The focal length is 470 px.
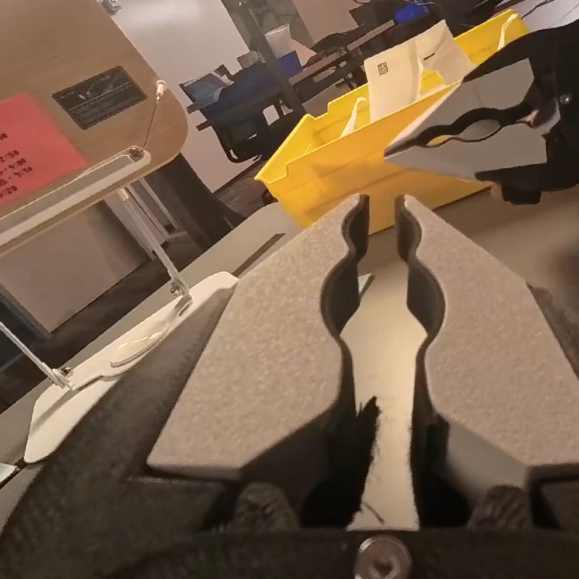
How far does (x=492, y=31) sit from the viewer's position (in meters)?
0.470

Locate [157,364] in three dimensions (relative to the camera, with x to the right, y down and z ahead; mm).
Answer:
(-20, 12, 86)

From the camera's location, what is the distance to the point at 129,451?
0.074 m

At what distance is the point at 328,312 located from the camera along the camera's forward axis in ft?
0.300

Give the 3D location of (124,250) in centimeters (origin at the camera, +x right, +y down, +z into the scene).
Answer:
(-129.7, -34.9, 429.8)

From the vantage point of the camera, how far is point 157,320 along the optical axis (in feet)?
1.857

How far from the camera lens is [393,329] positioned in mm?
309

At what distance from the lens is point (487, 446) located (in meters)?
0.064

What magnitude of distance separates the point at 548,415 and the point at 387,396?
0.199m

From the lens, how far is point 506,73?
0.786 ft

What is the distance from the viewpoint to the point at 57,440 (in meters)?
0.447

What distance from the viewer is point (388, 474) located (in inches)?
8.62

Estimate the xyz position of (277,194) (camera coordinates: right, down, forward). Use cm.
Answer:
(-0.6, -9.1, 44.6)
